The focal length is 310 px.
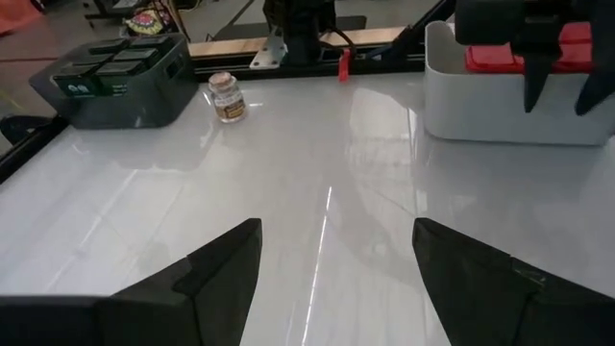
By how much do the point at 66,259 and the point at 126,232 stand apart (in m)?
0.058

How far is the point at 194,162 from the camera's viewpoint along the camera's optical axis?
0.379 meters

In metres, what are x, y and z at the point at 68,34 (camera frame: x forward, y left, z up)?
(3.762, 2.951, 1.735)

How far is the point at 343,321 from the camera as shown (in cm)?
22.5

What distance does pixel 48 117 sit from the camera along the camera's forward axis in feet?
1.518

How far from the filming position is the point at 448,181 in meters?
0.306

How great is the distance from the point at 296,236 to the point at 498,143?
239mm

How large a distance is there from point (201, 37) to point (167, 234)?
3.315 metres

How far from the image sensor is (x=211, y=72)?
1.703ft

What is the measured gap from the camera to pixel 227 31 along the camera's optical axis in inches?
121.56

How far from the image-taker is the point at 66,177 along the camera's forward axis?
1.293ft

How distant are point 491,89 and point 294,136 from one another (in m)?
0.216

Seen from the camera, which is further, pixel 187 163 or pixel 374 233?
pixel 187 163

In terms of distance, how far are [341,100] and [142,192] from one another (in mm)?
277

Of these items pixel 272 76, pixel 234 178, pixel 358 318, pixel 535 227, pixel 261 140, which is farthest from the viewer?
pixel 272 76

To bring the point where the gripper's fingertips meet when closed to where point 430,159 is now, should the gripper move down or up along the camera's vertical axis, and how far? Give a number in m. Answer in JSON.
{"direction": "up", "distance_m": 0.037}

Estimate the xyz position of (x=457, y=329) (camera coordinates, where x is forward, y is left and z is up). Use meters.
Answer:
(0.080, -0.038, -0.039)

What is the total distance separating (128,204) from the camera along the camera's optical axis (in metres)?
0.344

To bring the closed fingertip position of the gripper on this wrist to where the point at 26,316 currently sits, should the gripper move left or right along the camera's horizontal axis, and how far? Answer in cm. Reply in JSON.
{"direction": "left", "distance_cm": 4.3}

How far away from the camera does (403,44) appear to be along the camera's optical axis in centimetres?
43.8

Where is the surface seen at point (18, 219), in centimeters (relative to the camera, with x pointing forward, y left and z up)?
(35.0, 33.1, -4.9)

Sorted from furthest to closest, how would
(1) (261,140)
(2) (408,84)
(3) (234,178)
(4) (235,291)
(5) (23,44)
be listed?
(5) (23,44)
(2) (408,84)
(1) (261,140)
(3) (234,178)
(4) (235,291)

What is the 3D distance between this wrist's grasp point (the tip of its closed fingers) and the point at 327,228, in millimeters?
178

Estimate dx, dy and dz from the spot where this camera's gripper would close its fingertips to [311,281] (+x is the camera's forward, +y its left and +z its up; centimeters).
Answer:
(14.1, 0.9, -6.5)

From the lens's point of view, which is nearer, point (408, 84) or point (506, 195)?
point (506, 195)

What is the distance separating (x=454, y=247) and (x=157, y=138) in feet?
1.421

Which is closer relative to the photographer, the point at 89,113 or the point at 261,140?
the point at 261,140
